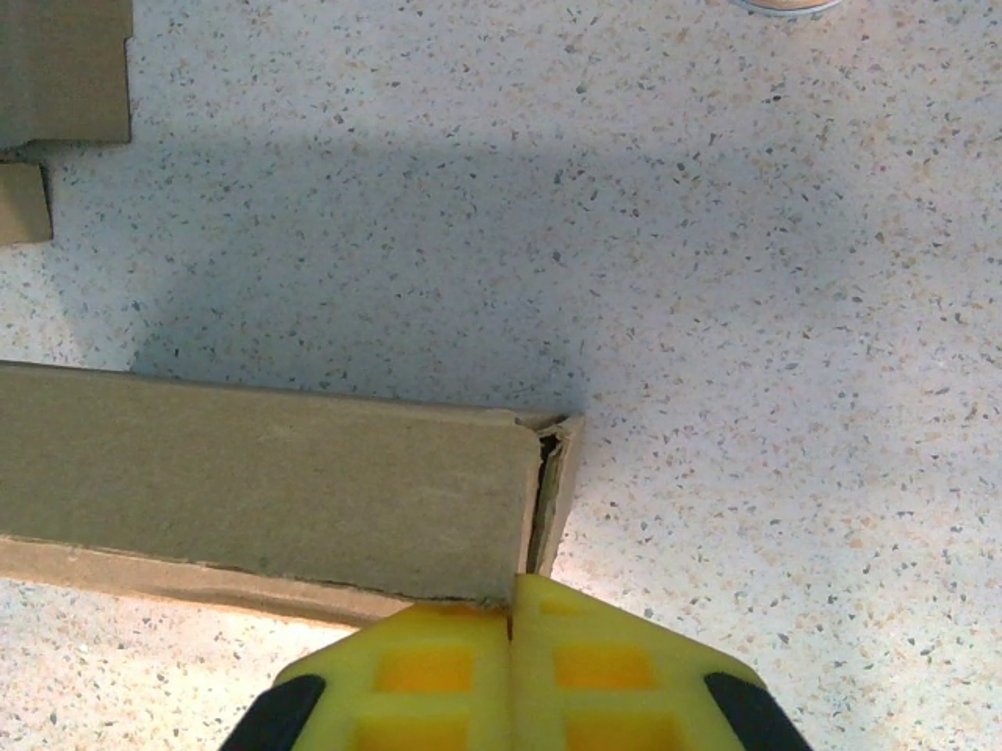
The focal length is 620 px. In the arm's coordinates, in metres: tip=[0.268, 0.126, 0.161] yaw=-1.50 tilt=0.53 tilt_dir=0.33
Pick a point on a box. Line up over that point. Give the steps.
Box: pixel (335, 509)
Where the gripper would land: (567, 488)
Gap right in the picture ≈ -0.030 m
Gap up in the picture ≈ 0.014 m, after correcting for the viewing angle (in raw pixels, the point is below the landing spot)
Picture right, in the arm's axes = (cos(yaw), sin(yaw)) = (cos(-1.50), sin(-1.50)) = (0.071, -0.997)
Picture up, in the arm's axes = (-sin(yaw), cos(yaw)) = (0.997, 0.071)
Move = gap right × picture right + gap up × picture up = -0.030 × (0.071, -0.997) + 0.014 × (0.997, 0.071) = (0.012, 0.031) m
Target = tip + move = (0.268, 0.126) + (0.012, 0.031) = (0.280, 0.157) m
Distance to move = √(0.012² + 0.031²) = 0.033 m
Lined up already (within 0.02 m)? 0.033 ≥ 0.02, so no
